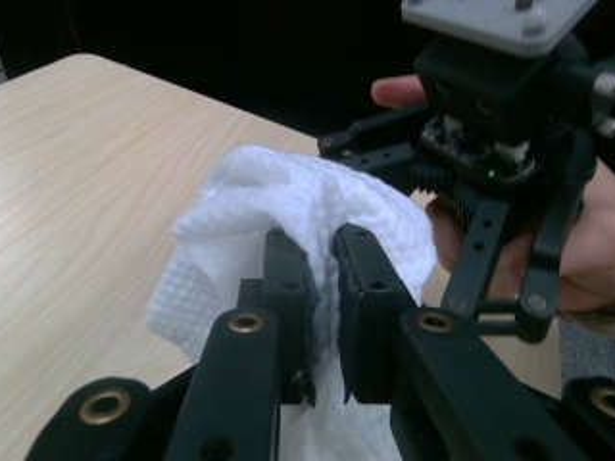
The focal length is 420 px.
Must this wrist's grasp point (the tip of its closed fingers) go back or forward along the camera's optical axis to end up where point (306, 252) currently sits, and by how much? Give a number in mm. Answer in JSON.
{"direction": "back", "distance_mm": 19}

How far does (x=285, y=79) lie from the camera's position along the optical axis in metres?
0.888

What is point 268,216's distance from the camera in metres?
0.099

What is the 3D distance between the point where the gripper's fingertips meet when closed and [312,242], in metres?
0.018

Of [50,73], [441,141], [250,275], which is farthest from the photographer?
[50,73]

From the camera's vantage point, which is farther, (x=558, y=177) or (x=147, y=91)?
(x=147, y=91)

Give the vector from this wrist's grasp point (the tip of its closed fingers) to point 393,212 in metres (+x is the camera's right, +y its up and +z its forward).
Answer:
(0.022, 0.013, 0.004)

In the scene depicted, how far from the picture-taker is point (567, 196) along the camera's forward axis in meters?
0.147

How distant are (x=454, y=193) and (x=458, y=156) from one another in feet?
0.053

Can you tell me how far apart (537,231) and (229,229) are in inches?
4.70

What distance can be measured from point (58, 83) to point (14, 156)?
13.9 centimetres

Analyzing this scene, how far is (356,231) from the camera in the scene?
0.330 feet

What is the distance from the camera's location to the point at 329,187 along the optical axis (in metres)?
0.108

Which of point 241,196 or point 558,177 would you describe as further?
point 558,177

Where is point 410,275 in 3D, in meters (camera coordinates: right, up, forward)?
(0.027, -0.012, 0.113)

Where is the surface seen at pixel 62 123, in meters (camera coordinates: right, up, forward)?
(-0.248, 0.108, 0.403)

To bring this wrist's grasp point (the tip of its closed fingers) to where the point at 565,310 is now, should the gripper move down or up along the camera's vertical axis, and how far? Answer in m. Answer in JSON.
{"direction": "down", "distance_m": 0.032}

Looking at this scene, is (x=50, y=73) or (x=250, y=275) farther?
(x=50, y=73)

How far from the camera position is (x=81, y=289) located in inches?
10.98

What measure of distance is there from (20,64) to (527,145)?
1.470m

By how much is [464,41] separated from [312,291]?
0.105m

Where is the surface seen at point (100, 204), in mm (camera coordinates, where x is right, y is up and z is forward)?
(-173, 22, 337)

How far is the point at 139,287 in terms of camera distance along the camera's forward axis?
29.0cm

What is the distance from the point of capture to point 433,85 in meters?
0.152

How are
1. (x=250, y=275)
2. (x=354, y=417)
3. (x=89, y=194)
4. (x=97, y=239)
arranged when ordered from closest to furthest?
1. (x=354, y=417)
2. (x=250, y=275)
3. (x=97, y=239)
4. (x=89, y=194)

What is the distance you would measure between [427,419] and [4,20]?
1484mm

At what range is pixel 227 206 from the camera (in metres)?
0.105
